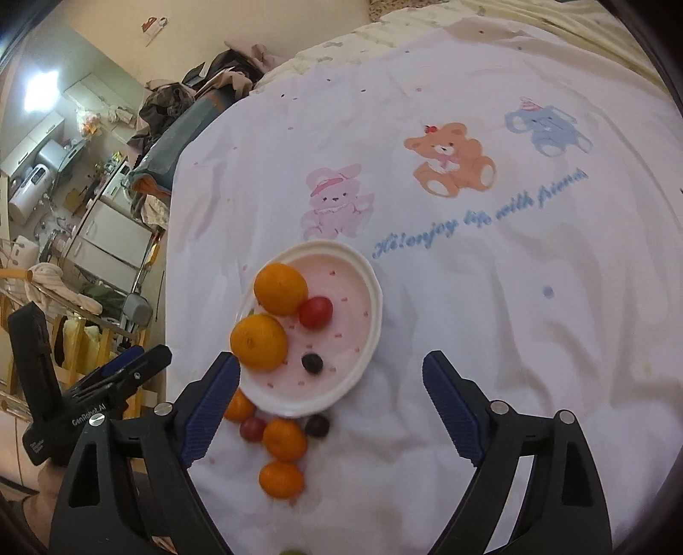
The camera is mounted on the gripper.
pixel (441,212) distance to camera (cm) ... 25.7
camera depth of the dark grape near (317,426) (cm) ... 21.6
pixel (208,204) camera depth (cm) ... 46.6
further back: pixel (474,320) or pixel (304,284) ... pixel (304,284)
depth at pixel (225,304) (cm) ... 36.1
